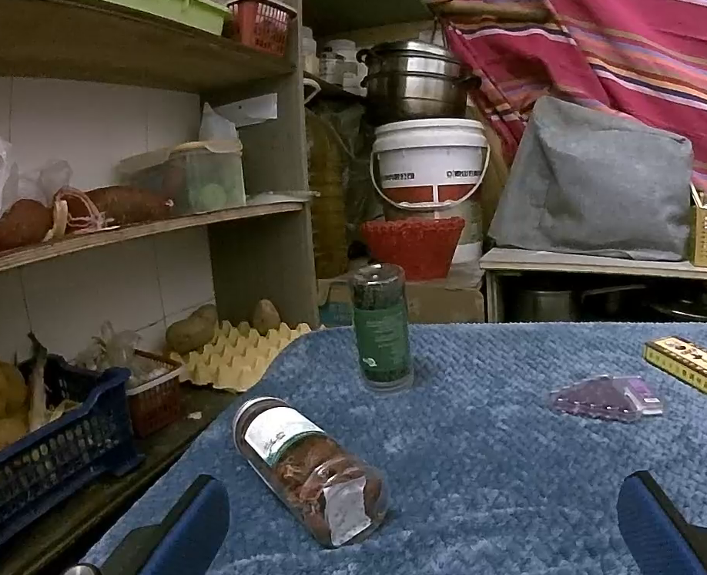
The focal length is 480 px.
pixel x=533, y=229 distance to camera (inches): 43
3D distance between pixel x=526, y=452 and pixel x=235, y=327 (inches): 31
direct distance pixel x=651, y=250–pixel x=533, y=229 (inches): 12
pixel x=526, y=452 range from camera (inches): 13
